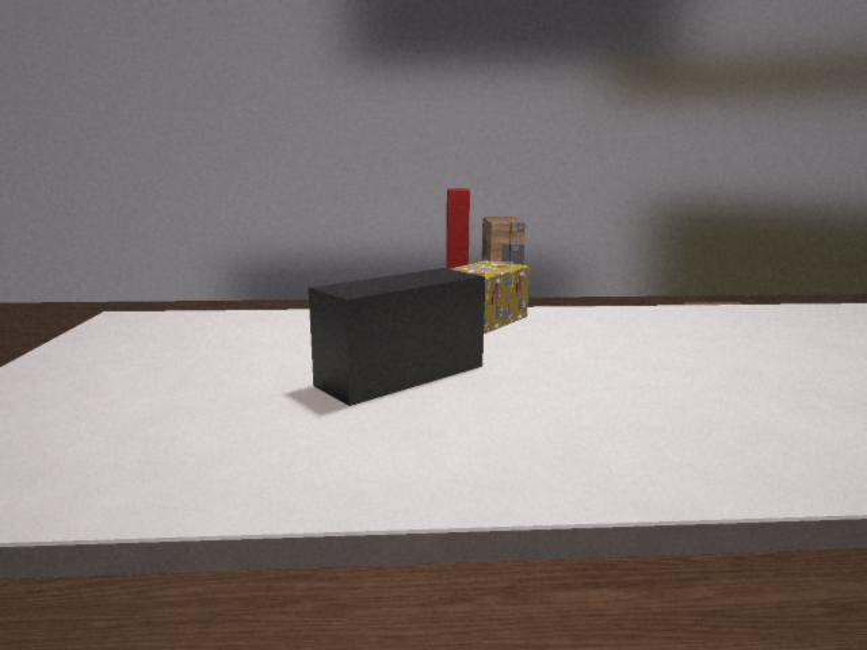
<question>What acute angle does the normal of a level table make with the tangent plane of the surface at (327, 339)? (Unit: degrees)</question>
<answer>0</answer>
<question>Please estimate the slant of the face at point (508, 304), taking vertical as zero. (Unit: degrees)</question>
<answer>0</answer>
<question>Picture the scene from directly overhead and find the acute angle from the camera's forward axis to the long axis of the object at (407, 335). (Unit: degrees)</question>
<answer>50</answer>
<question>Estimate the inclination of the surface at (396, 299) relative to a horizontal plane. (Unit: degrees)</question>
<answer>89</answer>
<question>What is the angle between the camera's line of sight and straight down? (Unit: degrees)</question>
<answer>74</answer>
